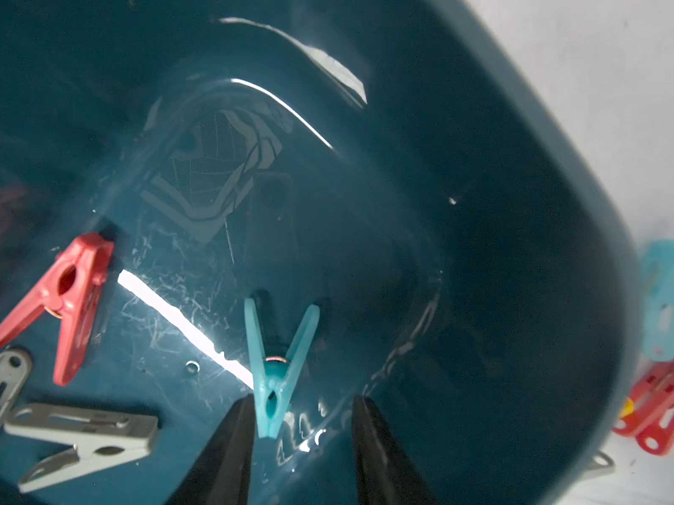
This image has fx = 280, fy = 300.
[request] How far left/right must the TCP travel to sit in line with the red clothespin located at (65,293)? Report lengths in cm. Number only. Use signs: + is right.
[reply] -9.0
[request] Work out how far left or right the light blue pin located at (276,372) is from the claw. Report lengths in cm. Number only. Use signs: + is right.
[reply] -1.3
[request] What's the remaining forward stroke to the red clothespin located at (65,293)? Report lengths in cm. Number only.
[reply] 2.4
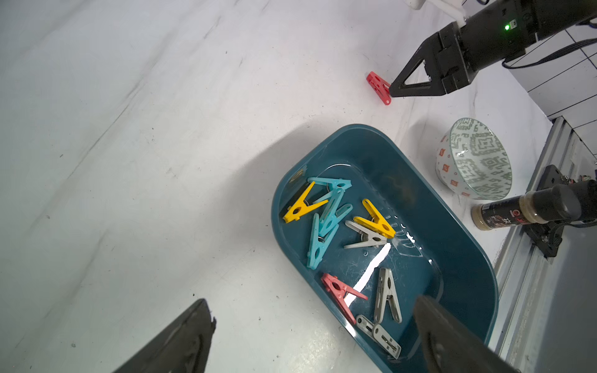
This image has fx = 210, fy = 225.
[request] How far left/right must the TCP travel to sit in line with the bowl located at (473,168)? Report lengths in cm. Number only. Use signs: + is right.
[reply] 28.0
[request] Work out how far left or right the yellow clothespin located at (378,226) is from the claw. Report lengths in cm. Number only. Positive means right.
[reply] 9.1
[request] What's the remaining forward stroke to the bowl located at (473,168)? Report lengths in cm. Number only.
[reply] 25.9
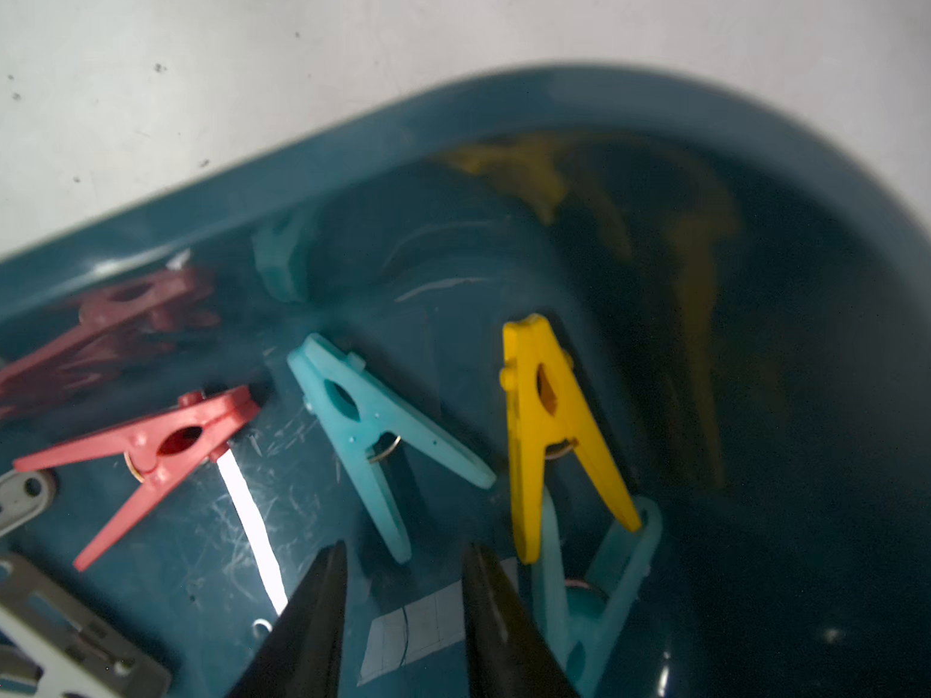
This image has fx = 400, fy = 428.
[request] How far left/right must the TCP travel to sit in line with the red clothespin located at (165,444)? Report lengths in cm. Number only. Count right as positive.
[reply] -6.0
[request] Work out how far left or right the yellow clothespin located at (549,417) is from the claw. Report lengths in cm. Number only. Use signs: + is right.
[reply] 3.3
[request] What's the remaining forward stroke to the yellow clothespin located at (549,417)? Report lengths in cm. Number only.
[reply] 1.8
